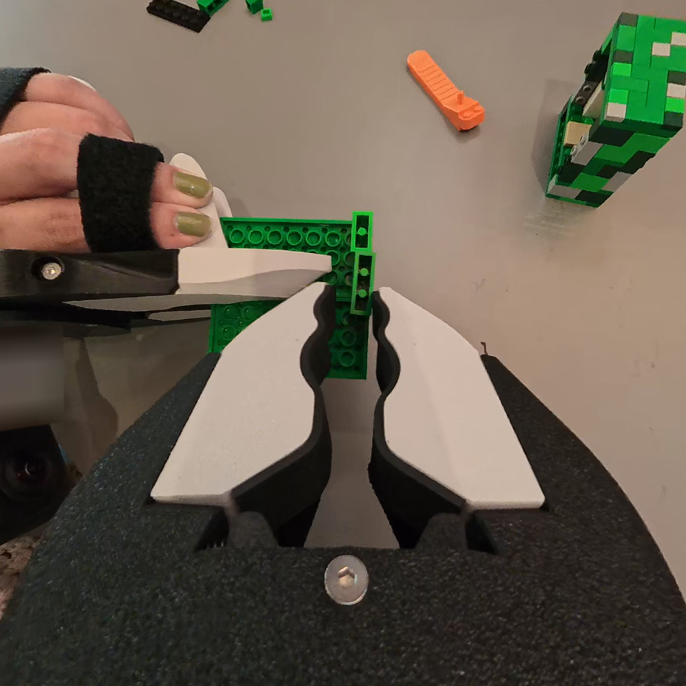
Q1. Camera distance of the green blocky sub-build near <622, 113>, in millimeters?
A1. 162

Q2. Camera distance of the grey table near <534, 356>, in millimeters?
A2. 208

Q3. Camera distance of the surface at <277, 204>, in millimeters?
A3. 238

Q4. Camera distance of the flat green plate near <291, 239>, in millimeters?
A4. 154

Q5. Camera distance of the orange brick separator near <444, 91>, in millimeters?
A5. 238

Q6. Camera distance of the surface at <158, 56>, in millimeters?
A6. 268

